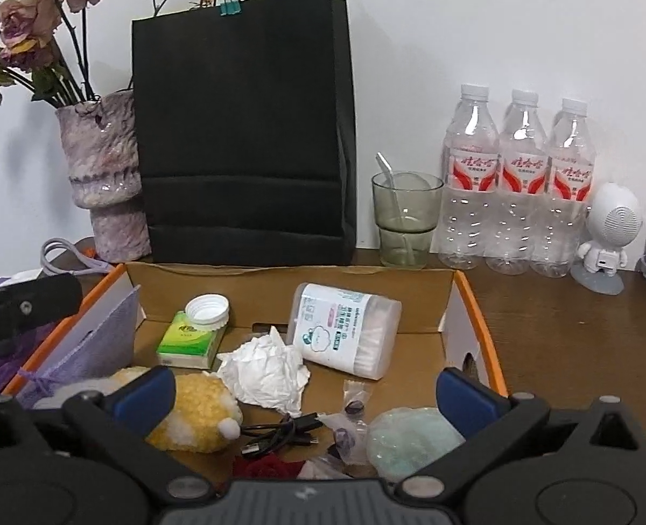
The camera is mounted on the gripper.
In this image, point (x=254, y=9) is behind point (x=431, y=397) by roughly 5.0cm.
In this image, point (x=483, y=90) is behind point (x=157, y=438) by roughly 17.6cm.
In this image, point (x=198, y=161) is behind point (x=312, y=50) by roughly 8.6cm.
